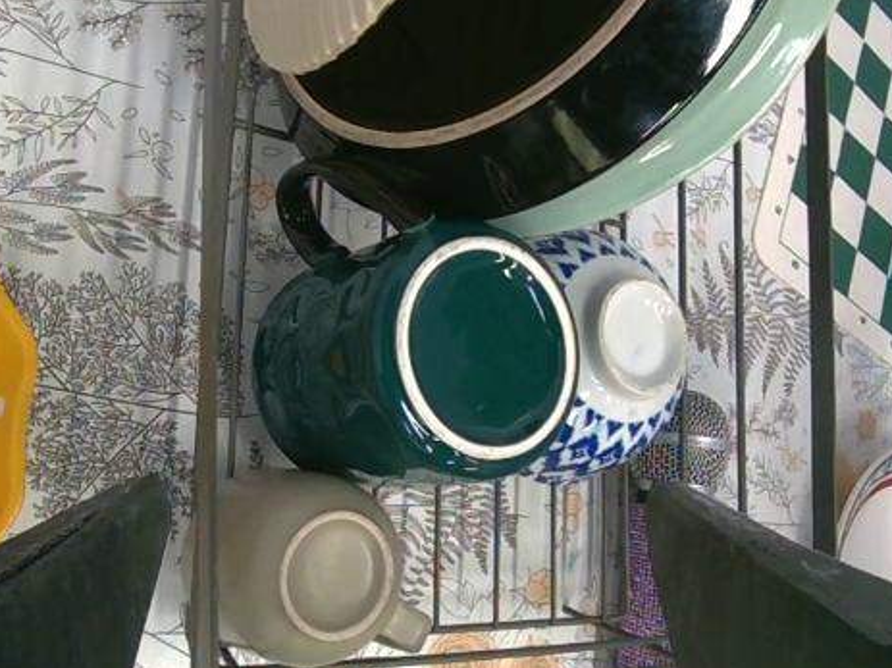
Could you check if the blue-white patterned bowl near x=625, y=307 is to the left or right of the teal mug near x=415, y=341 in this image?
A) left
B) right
B)
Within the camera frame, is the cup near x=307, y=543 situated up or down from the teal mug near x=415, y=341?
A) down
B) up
A)
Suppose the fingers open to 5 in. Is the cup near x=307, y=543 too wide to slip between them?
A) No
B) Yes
A)
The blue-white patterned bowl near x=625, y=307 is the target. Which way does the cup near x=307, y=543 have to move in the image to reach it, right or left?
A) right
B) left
A)
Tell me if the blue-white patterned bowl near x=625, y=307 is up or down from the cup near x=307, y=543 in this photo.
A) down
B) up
B)
